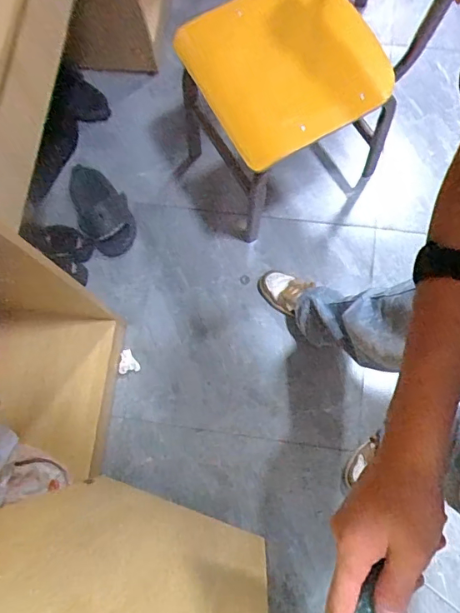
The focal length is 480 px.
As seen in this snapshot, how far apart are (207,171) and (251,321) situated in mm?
434

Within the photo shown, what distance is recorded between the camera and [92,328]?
3.819 ft

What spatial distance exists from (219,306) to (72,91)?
727mm

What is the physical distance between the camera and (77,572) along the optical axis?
0.560 m

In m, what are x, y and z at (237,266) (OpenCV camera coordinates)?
(0.019, -0.108, 1.285)

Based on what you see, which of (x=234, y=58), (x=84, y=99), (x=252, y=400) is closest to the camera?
(x=234, y=58)

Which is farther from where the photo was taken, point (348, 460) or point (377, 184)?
point (377, 184)

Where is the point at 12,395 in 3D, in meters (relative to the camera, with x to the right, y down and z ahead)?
(-0.492, 0.200, 1.089)

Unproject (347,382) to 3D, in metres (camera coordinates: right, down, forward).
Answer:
(0.292, 0.190, 1.204)

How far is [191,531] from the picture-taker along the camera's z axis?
0.925m

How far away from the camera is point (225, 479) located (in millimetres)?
1156

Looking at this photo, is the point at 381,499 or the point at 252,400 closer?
the point at 381,499

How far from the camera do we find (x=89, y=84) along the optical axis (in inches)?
54.30

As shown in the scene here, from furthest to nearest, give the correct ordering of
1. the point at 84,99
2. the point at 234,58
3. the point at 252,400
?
the point at 84,99 → the point at 252,400 → the point at 234,58

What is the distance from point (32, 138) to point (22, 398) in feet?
2.089

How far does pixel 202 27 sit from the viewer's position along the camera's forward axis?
0.966 metres

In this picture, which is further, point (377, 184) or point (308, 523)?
point (377, 184)

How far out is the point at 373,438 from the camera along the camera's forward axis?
1147 mm

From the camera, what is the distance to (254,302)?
126.6 cm

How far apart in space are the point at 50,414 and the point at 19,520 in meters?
0.486

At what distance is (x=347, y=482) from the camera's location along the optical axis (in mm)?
1130

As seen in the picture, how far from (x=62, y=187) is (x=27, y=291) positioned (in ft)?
1.094

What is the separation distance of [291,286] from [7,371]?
693mm
